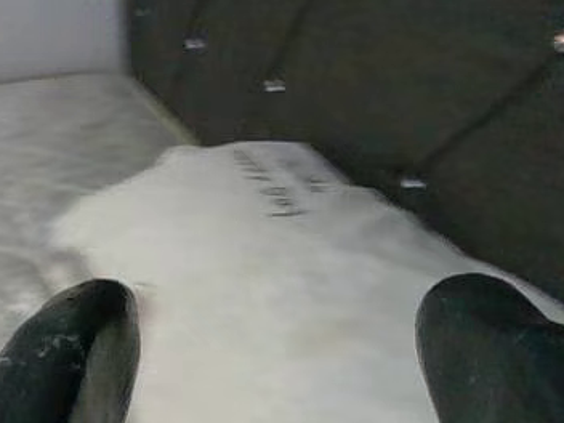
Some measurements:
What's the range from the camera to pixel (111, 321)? 8.4 cm
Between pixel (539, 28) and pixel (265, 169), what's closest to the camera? pixel (539, 28)
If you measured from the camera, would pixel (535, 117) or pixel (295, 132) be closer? pixel (535, 117)
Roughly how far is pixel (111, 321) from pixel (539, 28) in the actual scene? 47.3 cm
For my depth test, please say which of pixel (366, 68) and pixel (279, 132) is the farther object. pixel (279, 132)
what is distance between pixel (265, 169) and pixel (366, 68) 14.4 cm
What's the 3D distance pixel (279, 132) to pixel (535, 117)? 39.8 cm
